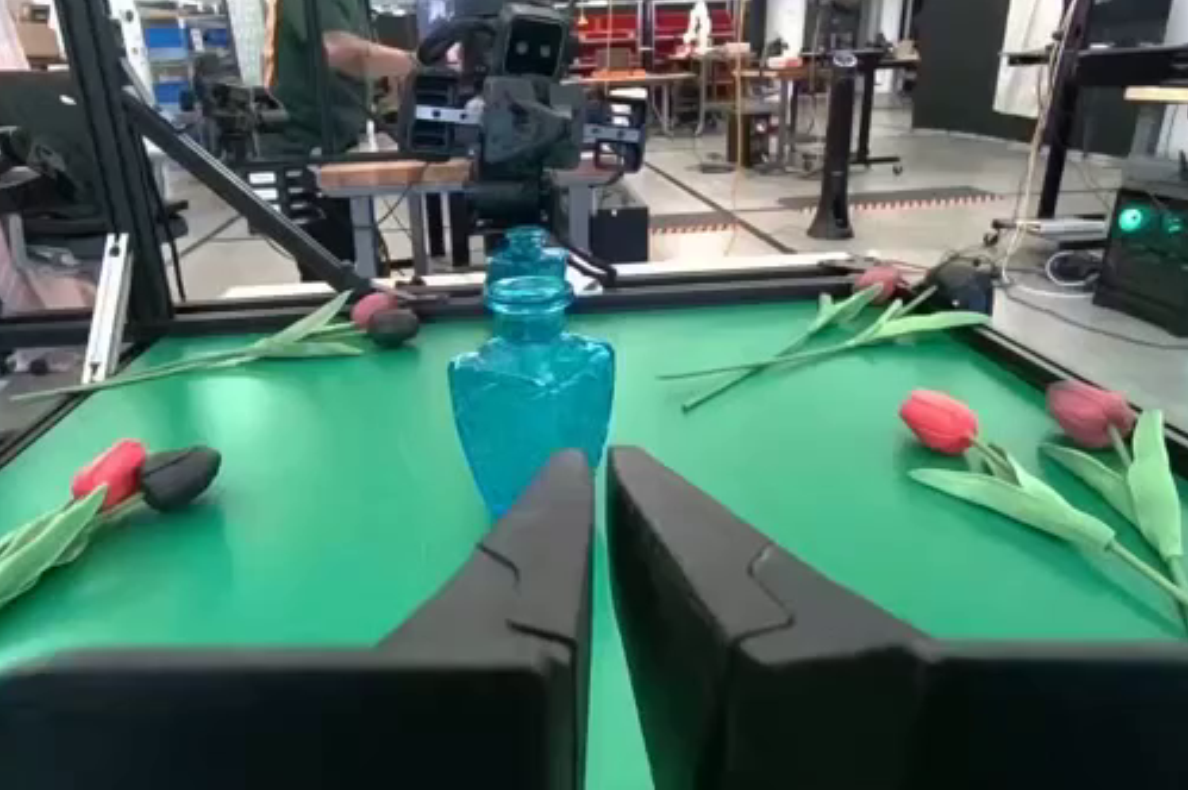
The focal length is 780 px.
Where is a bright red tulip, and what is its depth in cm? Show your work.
Position in the image: (936, 417)
Endpoints: (913, 393), (967, 447)
Span in the image = √((967 − 913)² + (447 − 393)²) = 76 px
Actual span ≈ 4.3 cm
Distance from the camera = focal length × actual span ÷ span in the image = 780 × 4.3 ÷ 76 = 44.1 cm
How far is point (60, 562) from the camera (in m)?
0.40
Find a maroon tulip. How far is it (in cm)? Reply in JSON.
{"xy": [879, 277], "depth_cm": 72.1}
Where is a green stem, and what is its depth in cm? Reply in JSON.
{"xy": [1182, 596], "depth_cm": 32.6}
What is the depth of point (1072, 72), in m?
3.44
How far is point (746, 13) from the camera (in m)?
5.37
